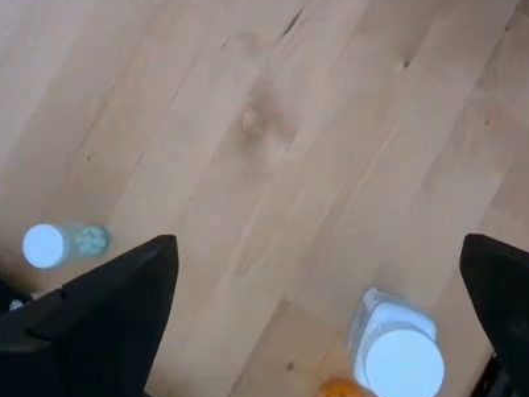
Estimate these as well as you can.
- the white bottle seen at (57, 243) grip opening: 0.9 inches
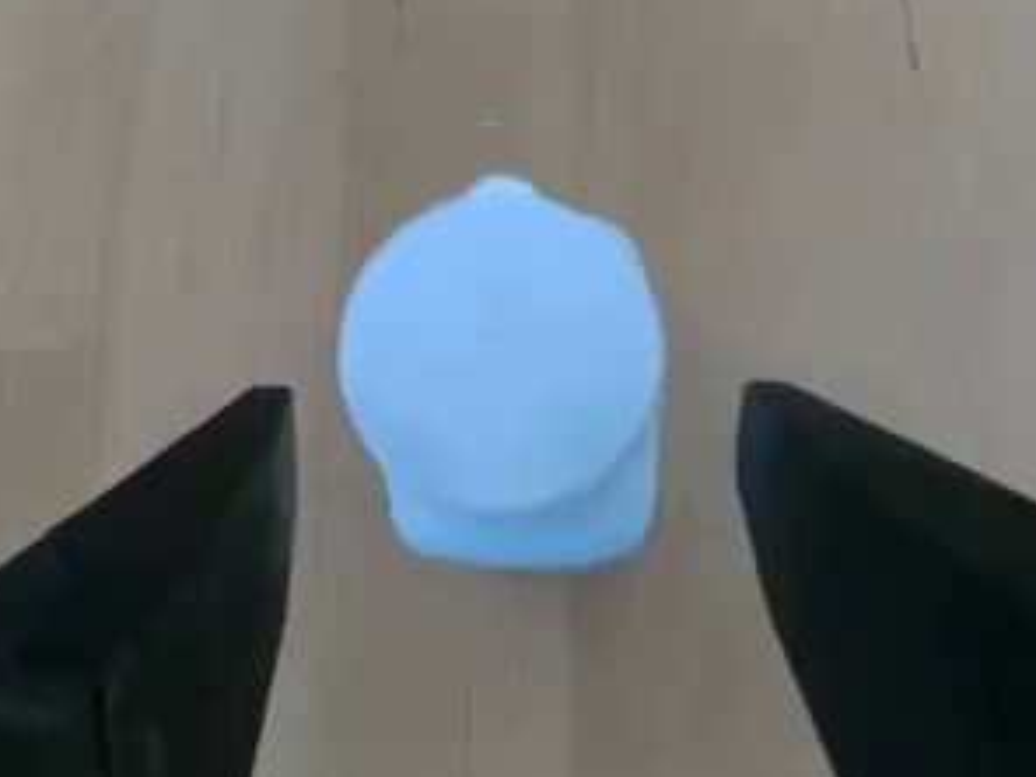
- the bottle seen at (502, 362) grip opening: 1.5 inches
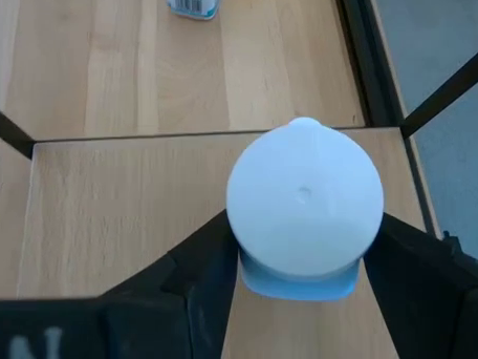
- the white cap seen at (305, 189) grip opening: 1.5 inches
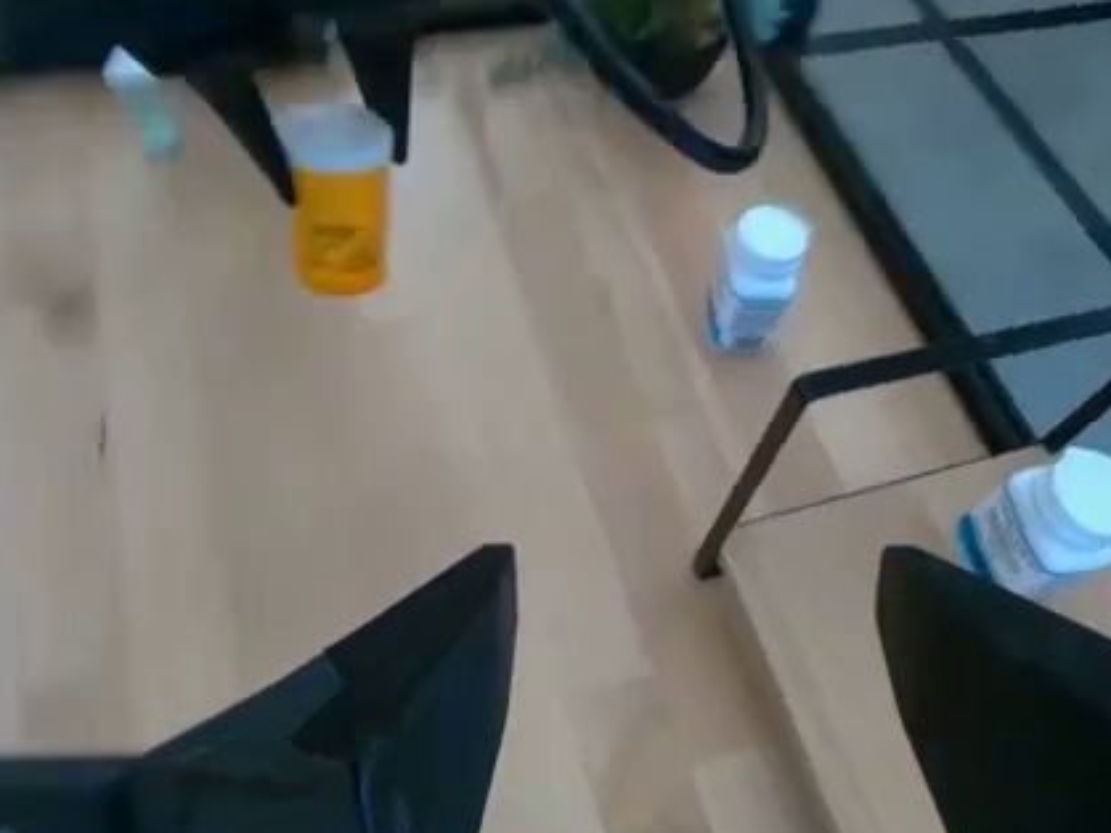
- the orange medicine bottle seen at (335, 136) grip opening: 1.4 inches
